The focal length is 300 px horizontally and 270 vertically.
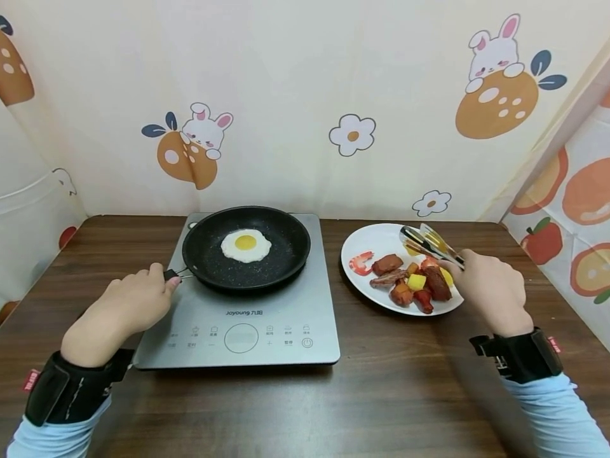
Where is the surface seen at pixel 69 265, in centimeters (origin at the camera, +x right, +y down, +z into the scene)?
(-45.1, 7.6, 56.1)

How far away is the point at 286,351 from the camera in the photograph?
1.351 ft

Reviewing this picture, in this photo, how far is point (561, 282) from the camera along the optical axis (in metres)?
0.600

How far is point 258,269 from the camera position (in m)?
0.512

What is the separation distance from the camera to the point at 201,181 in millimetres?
598

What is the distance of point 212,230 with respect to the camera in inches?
21.95

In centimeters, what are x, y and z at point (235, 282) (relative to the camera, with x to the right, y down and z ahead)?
(-11.6, 9.9, 48.9)

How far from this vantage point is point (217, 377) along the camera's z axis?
0.426 metres

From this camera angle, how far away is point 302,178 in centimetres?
61.7

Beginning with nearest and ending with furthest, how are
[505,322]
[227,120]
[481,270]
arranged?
1. [505,322]
2. [481,270]
3. [227,120]

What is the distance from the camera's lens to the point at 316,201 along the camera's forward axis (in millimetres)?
671

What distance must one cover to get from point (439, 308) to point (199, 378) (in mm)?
405

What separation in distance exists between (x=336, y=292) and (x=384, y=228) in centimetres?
19.4

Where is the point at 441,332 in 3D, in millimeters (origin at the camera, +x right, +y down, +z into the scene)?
(235, 198, 509)

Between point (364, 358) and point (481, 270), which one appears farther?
point (364, 358)

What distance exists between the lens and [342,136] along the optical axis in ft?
1.774

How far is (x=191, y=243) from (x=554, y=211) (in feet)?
2.353

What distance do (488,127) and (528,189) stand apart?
23.5cm

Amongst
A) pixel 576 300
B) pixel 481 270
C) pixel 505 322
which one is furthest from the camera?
pixel 576 300

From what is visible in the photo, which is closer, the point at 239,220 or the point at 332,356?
the point at 332,356

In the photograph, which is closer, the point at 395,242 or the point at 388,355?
the point at 388,355

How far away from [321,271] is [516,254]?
0.486 m

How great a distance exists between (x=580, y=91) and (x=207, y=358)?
2.464 feet
